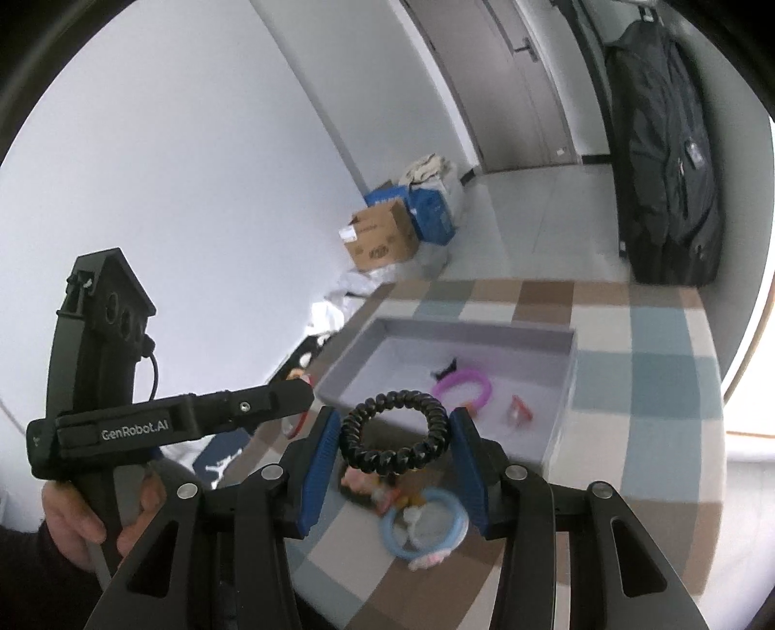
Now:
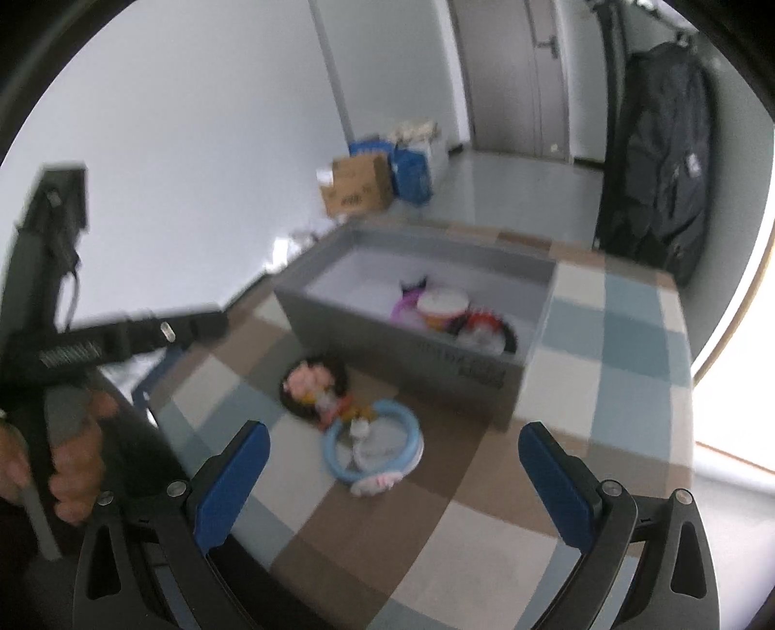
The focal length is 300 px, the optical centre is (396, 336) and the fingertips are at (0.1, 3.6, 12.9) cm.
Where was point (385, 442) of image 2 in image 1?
[434, 523]
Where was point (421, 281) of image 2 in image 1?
[451, 364]
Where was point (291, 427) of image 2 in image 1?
[352, 514]
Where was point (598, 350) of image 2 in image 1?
[627, 400]
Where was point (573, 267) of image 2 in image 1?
[598, 309]
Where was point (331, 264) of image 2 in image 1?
[365, 359]
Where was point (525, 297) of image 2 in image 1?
[549, 368]
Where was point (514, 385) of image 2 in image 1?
[545, 460]
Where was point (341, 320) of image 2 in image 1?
[384, 426]
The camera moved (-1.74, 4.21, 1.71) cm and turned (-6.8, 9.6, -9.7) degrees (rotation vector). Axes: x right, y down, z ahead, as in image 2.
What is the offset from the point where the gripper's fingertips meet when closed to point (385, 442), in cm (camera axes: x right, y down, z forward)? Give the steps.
Match in image 1: (434, 523)
Lens distortion: too large to triangulate
Estimated depth ~ 17.0 cm
Right of the camera ~ -0.6 cm
Down from the camera ~ 6.2 cm
Offset = (right, down, depth) - fingertips = (-0.6, 6.2, 17.0) - (0.1, 3.6, 12.9) = (-0.7, 2.6, 4.1) cm
Between the fingers? no
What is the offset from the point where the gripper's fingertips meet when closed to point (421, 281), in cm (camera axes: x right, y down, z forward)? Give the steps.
Match in image 1: (451, 364)
Lens distortion: small
With the camera's turn undone = (451, 364) rotated by (6.8, -9.6, 9.7) degrees = (398, 333)
Disparity in y = 333 - 281 = 52 px
Pixels from centre = 333 - 336 = -3 px
Depth = (focal length * move down - pixels from centre * move ahead) / disparity = (300 * 4.21 - (-3) * 1.71) / 52 = (1263 - (-5.13)) / 52 = 1268.13 / 52 = 24.4 cm
Right of the camera = (x - centre x) * depth / focal length = (421 - 396) * 24.4 / 300 = 2.0 cm
Down from the camera = (y - centre y) * depth / focal length = (281 - 336) * 24.4 / 300 = -4.5 cm
Offset = (right, down, depth) - fingertips = (2.0, -4.5, 24.4) - (0.1, 3.6, 12.9) = (1.9, -8.1, 11.5) cm
Between the fingers? no
